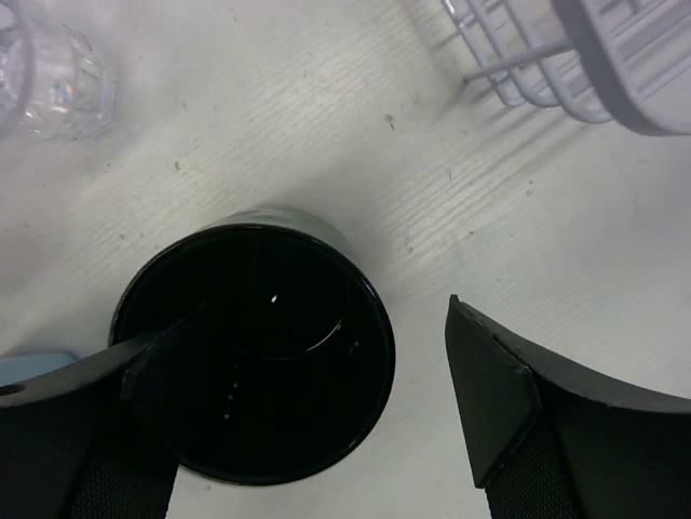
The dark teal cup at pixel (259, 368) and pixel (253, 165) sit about 0.10 metres from each other.
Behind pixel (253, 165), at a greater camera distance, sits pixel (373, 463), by 0.04 metres.
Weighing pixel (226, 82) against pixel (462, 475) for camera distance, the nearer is pixel (226, 82).
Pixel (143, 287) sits 0.13 metres from the camera.
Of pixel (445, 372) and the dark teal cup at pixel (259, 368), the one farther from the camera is pixel (445, 372).
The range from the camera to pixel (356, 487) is 0.24 metres.
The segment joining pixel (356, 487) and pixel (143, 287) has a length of 0.18 metres.
